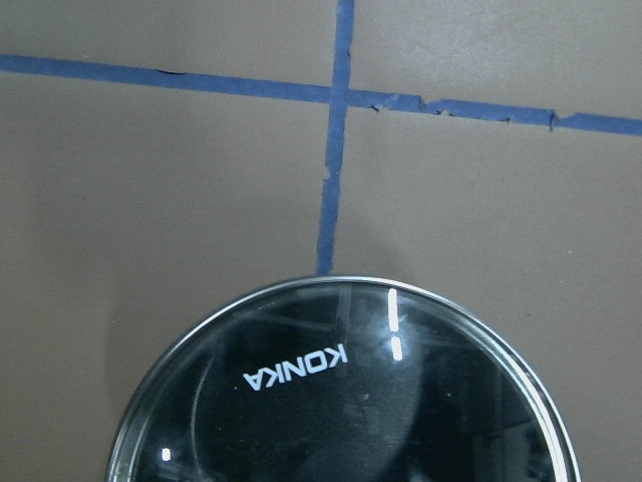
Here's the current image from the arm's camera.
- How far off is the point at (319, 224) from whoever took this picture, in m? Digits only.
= 0.267
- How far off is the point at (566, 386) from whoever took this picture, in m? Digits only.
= 0.269
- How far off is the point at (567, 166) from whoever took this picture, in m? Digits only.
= 0.273
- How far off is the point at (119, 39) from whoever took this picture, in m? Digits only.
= 0.267
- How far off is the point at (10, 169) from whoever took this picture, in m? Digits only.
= 0.263
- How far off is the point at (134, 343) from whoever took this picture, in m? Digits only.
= 0.262
